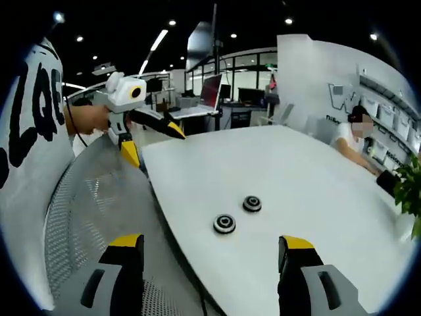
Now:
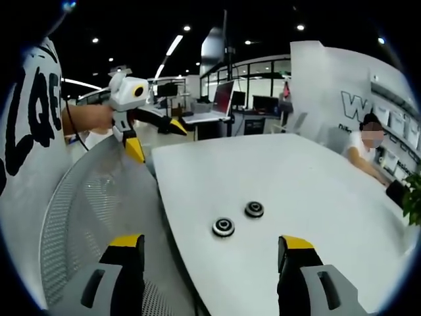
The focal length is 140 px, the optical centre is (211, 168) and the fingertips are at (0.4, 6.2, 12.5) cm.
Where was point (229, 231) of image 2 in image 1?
[230, 228]
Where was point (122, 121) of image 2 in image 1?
[118, 123]
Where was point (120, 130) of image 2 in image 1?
[116, 132]
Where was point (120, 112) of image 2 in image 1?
[116, 114]
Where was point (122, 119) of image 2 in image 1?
[118, 121]
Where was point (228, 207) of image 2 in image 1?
[226, 202]
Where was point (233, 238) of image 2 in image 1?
[235, 235]
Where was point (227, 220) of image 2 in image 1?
[228, 217]
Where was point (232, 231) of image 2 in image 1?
[233, 227]
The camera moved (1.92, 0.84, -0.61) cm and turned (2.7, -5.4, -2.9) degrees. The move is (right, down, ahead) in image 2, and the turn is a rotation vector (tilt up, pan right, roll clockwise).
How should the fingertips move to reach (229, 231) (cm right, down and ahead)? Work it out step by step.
In image 1: (230, 228)
Lens distortion: small
Corrected for the turn = (230, 228) rotated by (-2.7, 5.4, 2.9) degrees = (241, 238)
Disparity in x = 241 - 229 = 12 px
Pixels from centre = 241 - 211 = 30 px
Depth = (focal length * move right - pixels from centre * move ahead) / disparity = (140 * 1.92 - 30 * (-0.61)) / 12 = (268.8 - (-18.3)) / 12 = 287.1 / 12 = 23.9 cm
Right of the camera ≈ 3.3 cm
Down from the camera ≈ 11.8 cm
From the fingertips = (right, down, depth) - fingertips = (3.3, 11.8, 23.9) - (0.4, 6.2, 12.5) = (2.9, 5.6, 11.4) cm
Is that point where the fingertips would close? no
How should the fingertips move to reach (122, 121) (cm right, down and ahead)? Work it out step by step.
In image 1: (118, 123)
Lens distortion: too large to triangulate
Estimated depth ≈ 21.7 cm
Right of the camera ≈ -17.0 cm
Down from the camera ≈ -8.9 cm
From the fingertips = (right, down, depth) - fingertips = (-17.0, -8.9, 21.7) - (0.4, 6.2, 12.5) = (-17.4, -15.1, 9.2) cm
Is that point where the fingertips would close? no
